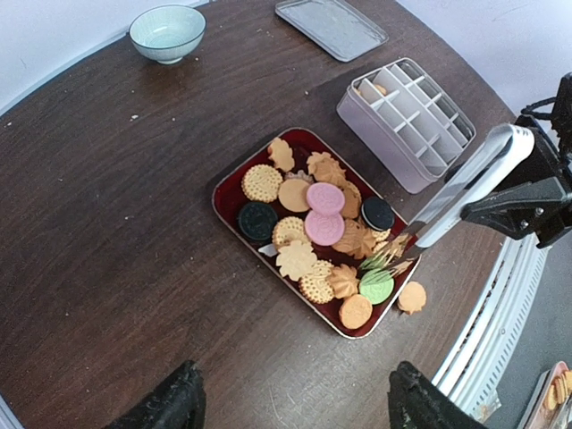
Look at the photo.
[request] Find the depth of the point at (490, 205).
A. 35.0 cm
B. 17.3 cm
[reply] B.
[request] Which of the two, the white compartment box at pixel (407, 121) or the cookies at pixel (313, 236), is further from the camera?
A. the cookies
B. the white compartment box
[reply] B.
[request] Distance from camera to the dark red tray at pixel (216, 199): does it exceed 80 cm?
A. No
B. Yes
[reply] A.
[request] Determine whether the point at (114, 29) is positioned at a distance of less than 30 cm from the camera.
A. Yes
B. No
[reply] B.
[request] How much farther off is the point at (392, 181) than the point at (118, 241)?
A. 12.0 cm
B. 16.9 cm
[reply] A.
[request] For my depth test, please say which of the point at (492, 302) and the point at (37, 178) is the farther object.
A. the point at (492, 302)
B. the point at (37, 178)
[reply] A.
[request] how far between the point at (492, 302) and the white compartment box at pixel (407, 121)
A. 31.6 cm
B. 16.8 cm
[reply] A.
